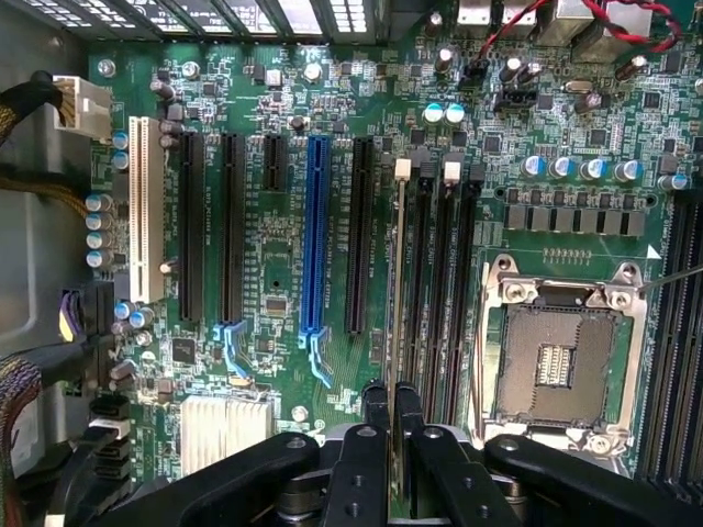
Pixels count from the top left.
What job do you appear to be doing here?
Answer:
Probably installing or removing a memory module.
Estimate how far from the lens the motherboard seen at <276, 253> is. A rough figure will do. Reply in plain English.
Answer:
Around 8 in.
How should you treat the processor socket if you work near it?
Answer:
Avoid touching its delicate contacts.
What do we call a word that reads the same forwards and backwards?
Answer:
It is called a palindrome.
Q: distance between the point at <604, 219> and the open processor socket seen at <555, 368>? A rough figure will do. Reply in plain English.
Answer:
3 in or so.
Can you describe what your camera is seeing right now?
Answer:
I see a green computer circuit board inside a metal case, with slots, cables and a metal-framed processor socket, and my black gripper at the bottom edge.
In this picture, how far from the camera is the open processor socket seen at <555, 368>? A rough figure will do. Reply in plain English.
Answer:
8 in or so.
